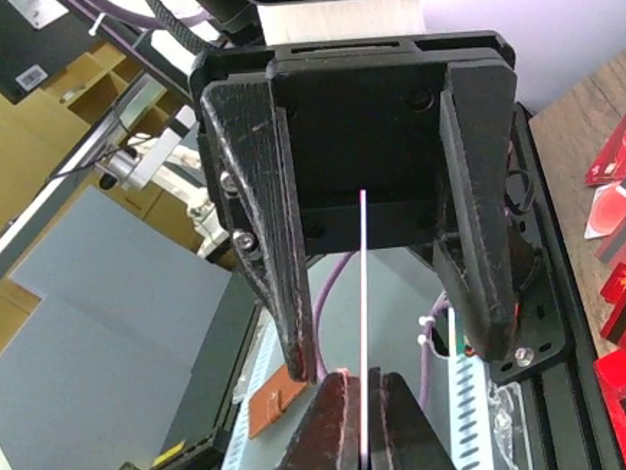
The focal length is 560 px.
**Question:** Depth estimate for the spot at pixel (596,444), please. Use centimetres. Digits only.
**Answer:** 34.8

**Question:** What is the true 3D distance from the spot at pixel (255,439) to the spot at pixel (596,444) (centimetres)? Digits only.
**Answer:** 45.1

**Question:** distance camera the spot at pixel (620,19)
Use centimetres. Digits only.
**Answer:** 61.1

